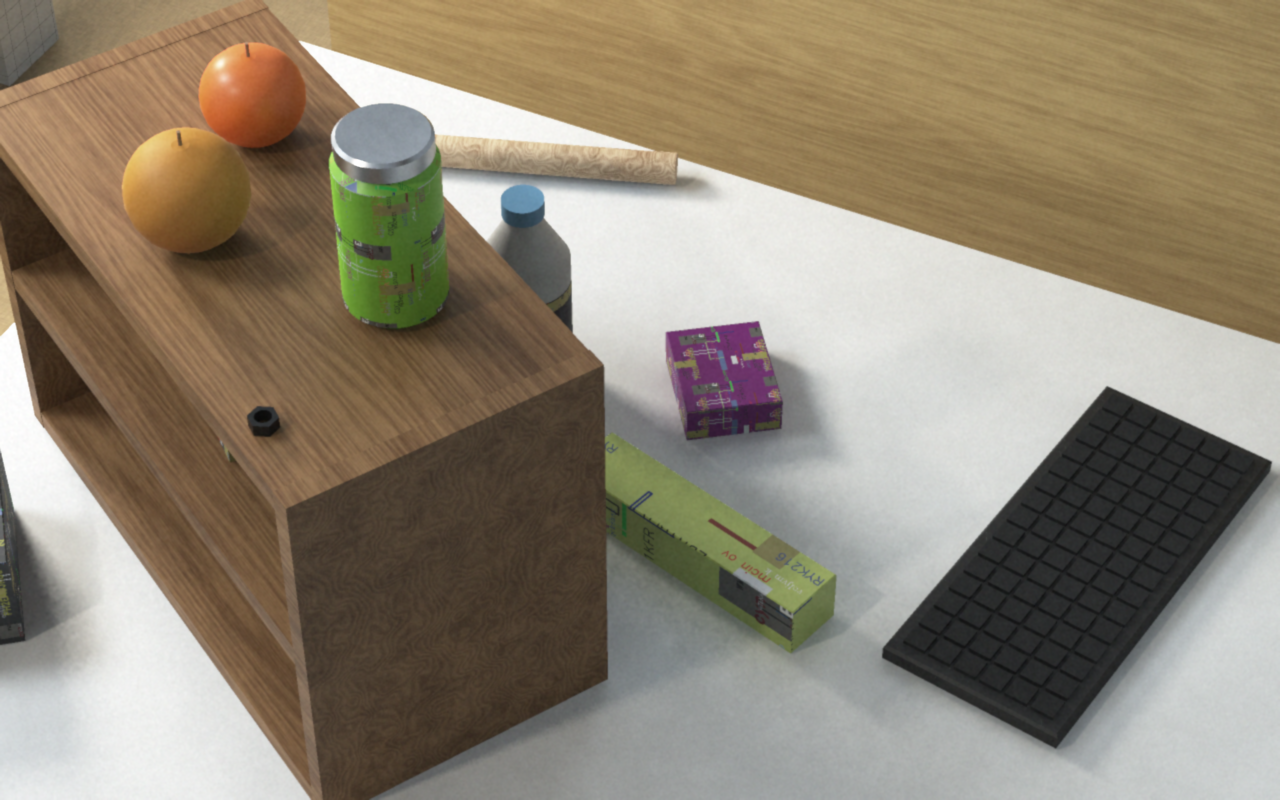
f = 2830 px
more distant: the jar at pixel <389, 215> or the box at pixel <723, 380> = box
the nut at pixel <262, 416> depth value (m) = 1.60
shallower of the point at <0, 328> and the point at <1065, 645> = point at <1065, 645>
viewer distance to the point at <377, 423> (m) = 1.61
